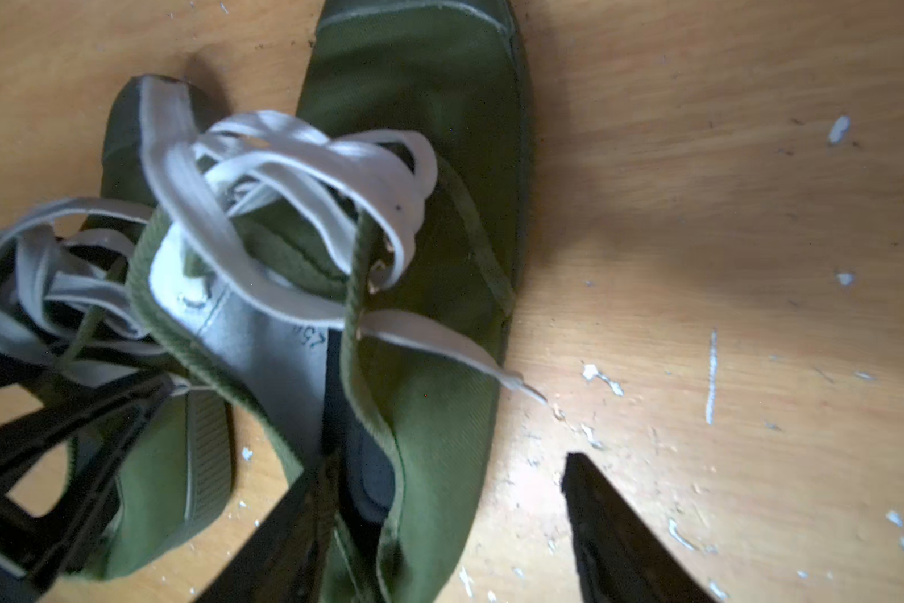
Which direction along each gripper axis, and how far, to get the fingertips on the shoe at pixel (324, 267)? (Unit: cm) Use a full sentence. To land the fingertips on the shoe at pixel (324, 267), translate the gripper 3.1 cm left, 3.9 cm up and 3.0 cm forward.
